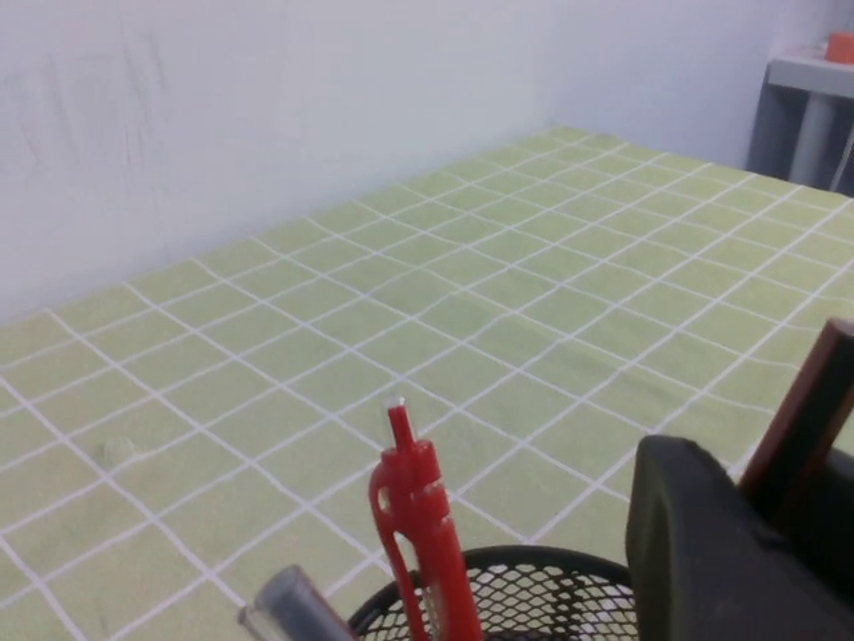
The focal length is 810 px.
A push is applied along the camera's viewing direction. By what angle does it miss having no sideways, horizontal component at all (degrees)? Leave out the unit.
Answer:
59
